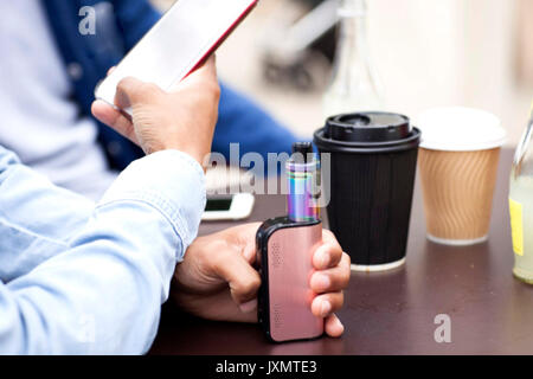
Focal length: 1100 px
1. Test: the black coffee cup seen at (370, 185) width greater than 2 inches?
yes
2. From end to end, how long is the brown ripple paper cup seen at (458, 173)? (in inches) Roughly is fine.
about 5 inches
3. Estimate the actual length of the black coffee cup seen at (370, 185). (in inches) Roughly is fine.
about 5 inches
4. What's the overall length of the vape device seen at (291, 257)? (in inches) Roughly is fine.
about 6 inches
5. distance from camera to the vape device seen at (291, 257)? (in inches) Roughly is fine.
about 31 inches
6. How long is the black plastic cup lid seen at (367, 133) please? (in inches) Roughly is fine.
about 3 inches
